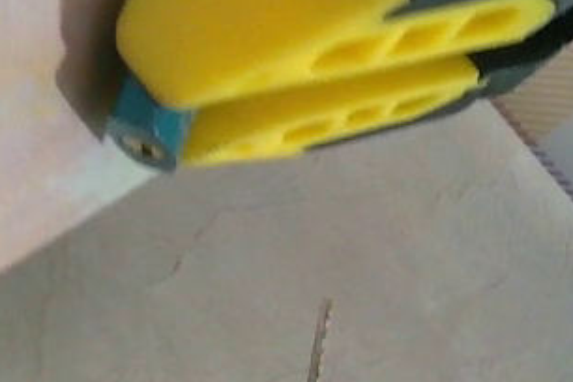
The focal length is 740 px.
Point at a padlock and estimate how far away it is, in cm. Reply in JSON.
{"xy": [150, 133], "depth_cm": 10.6}
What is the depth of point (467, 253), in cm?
46.6
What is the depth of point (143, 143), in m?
0.111
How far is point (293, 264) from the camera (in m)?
0.346
